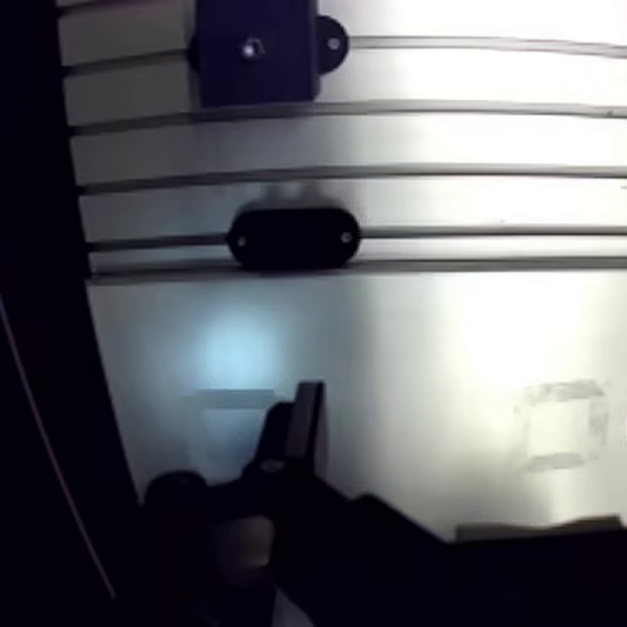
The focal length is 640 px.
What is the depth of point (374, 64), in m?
0.448
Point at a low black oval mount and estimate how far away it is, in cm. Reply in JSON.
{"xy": [282, 240], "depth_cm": 49.5}
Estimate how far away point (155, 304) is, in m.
0.514
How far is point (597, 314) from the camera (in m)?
0.526
